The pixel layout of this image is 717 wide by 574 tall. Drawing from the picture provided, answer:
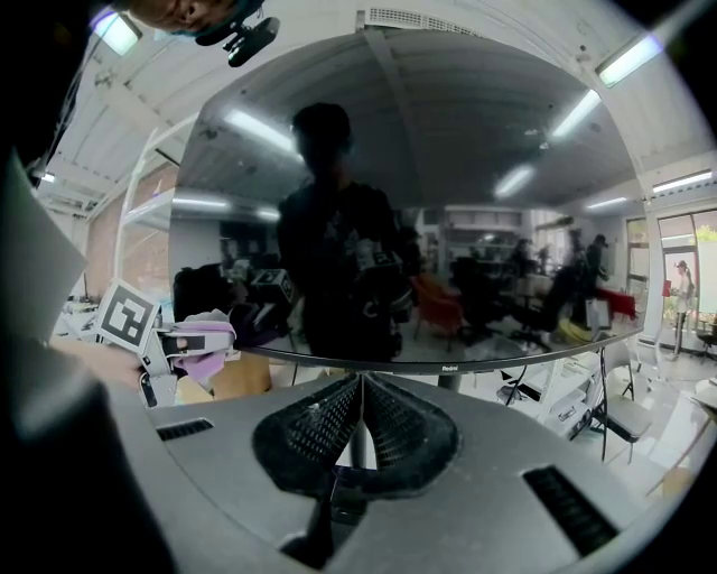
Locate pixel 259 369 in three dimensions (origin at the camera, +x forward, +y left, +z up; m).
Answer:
(0.622, 0.432, -0.339)

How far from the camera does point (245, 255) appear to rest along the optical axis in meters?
0.231

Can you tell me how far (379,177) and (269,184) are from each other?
16.2cm

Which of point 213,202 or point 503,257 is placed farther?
point 213,202

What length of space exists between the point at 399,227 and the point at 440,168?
9.1cm

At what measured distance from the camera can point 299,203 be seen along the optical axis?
20.5 centimetres

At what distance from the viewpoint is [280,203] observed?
0.211 metres

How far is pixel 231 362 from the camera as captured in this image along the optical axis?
47.0cm

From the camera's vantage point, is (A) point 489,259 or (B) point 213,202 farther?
(B) point 213,202

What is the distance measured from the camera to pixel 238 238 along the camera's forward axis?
0.231 metres

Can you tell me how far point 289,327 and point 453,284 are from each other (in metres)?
0.223

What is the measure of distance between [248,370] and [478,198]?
2.678ft

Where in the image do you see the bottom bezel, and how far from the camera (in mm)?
[448,364], 191 mm

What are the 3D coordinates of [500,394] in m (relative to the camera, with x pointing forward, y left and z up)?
(0.614, -0.682, -0.512)

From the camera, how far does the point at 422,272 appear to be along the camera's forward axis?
187 millimetres

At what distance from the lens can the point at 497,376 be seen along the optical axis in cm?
76.9

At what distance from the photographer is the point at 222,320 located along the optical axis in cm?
23.2
